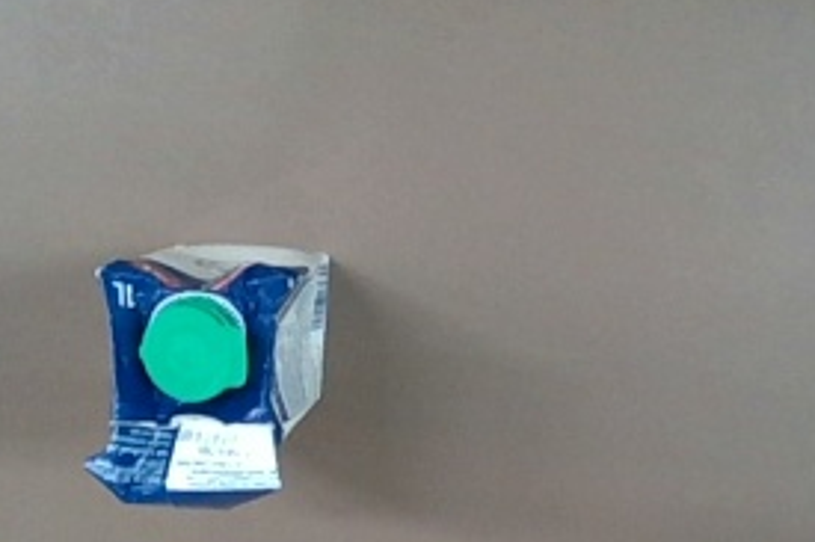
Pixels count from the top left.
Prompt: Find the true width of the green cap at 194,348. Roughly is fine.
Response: 3 centimetres

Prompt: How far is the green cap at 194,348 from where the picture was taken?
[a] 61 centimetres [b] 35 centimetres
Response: [b]

